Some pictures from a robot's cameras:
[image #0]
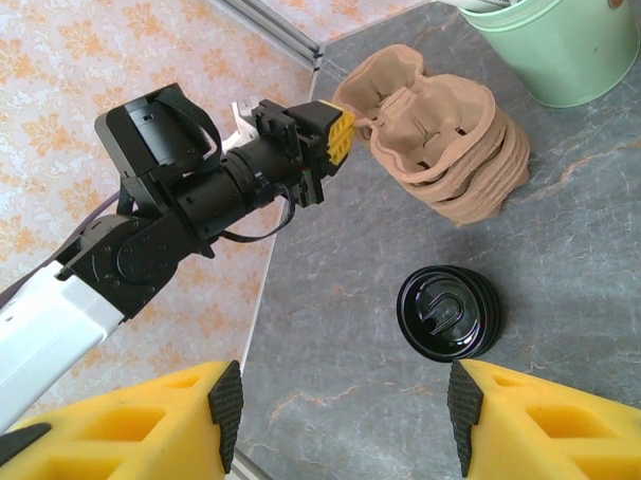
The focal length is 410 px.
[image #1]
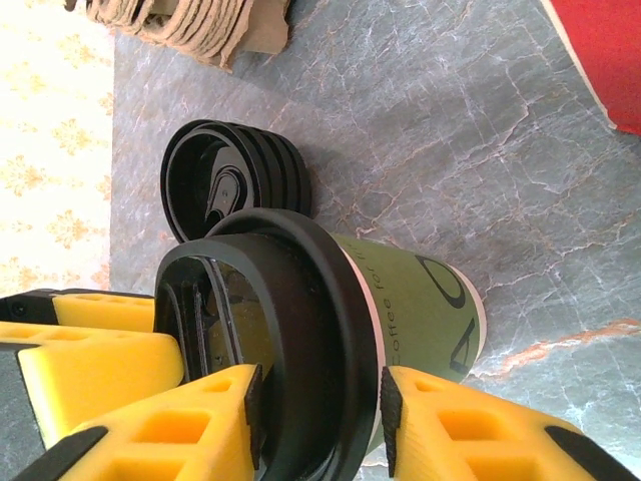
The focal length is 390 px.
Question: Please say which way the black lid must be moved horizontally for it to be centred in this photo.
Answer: right

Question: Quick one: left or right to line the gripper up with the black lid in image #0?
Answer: right

